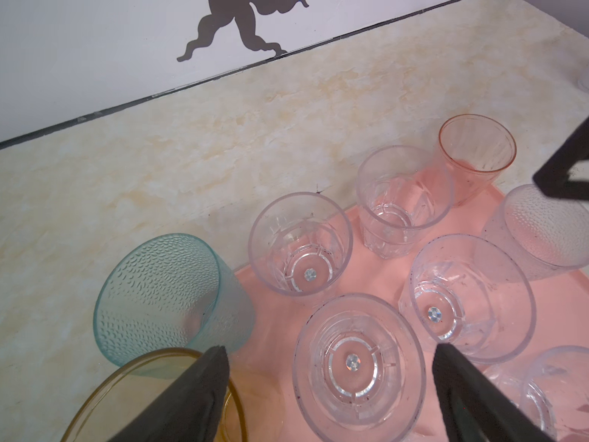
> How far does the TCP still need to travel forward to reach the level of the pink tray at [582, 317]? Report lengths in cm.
11.5 cm
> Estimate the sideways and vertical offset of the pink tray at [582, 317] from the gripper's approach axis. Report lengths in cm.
right 25.0 cm / down 10.6 cm
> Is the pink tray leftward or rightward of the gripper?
right
